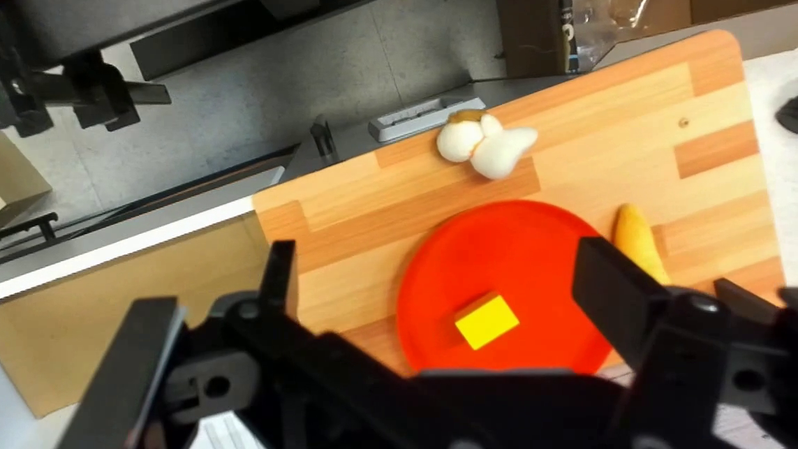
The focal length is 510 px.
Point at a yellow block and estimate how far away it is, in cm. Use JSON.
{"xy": [488, 320], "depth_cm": 42.1}
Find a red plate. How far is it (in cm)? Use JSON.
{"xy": [519, 241], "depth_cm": 43.2}
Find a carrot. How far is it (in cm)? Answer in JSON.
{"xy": [639, 241], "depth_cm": 41.8}
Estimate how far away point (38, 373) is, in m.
0.54
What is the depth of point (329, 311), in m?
0.44
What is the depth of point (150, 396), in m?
0.09
